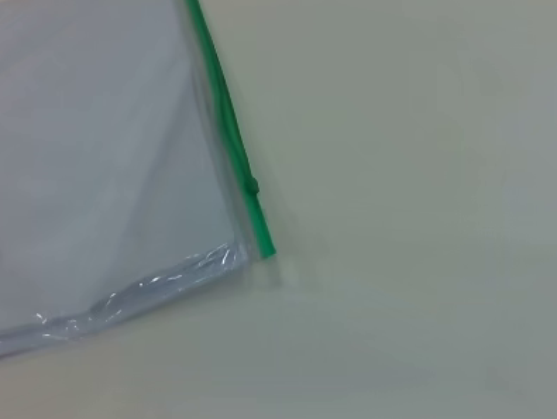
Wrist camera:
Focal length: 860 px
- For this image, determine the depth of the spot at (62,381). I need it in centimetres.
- 52 cm.
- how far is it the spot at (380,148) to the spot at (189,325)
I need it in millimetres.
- 171 mm.
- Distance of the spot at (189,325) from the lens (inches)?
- 21 in.
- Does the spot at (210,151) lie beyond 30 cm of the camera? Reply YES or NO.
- YES.
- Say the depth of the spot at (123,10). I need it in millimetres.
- 667 mm.
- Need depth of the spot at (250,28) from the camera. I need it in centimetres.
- 64 cm.
